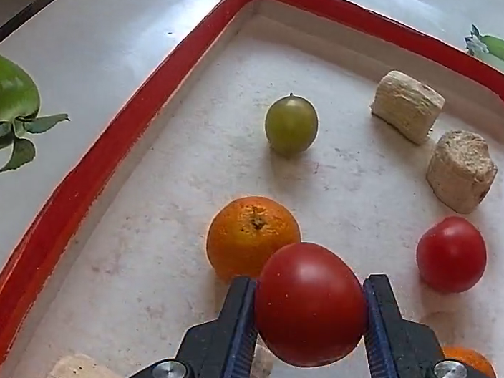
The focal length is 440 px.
- For my lab report, what is the width of the tomato at (x=308, y=297)?
A) 0.028 meters
B) 0.018 meters
- A)
- For the orange at (x=248, y=229) and the beige chunk at (x=459, y=174), whose distance to the camera is larger?
A) the beige chunk
B) the orange
- A)
- Tell me how far it is between the beige chunk at (x=459, y=174) and the tomato at (x=308, y=297).
A) 0.063 meters
B) 0.129 meters
- B)
